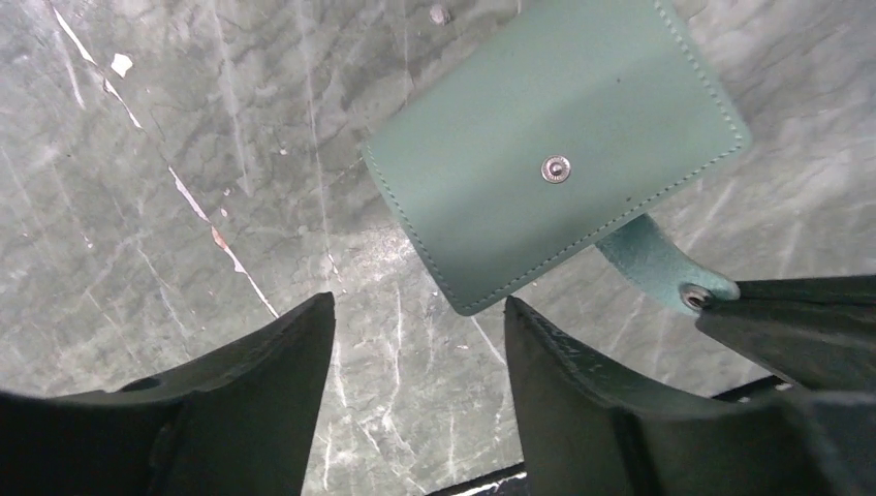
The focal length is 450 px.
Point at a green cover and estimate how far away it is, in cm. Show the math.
Location: (588, 87)
Opposite edges: (401, 223), (693, 45)
Span in pixels = √((693 − 401)² + (223 − 45)²) = 342 px
Actual span ≈ 10.4 cm
Depth = focal length × actual span / span in pixels = 450 × 10.4 / 342 = 13.7 cm
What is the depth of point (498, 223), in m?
0.144
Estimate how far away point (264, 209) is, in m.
0.179
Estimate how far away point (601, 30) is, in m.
0.136
